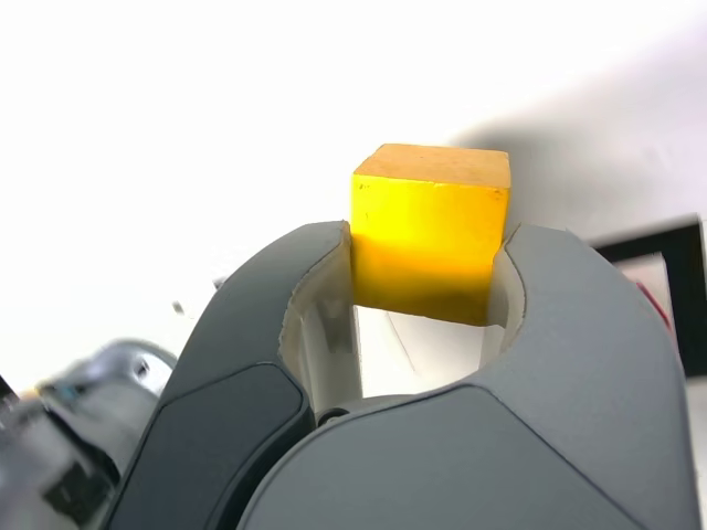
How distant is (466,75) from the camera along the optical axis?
0.21m

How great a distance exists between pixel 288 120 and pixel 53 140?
168mm

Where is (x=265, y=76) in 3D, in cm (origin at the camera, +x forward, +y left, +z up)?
(23.6, 4.6, 10.4)

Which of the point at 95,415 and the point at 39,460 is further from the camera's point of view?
the point at 95,415

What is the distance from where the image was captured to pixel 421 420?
60 mm

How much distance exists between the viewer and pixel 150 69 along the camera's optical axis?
24.8cm

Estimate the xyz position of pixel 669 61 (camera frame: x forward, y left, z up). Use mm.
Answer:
(193, -144, 92)

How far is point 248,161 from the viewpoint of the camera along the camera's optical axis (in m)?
0.26

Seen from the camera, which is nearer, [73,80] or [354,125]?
[354,125]

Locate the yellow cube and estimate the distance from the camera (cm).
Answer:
(432, 232), 10.7 cm

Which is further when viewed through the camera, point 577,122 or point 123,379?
point 123,379

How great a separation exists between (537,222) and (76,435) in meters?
0.32

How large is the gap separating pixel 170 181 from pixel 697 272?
312 millimetres

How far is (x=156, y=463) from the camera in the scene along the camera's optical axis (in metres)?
0.06

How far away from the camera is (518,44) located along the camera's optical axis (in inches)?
7.99

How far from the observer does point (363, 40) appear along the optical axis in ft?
0.71

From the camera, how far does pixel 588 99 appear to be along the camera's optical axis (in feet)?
0.68

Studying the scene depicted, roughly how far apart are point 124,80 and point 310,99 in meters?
0.12
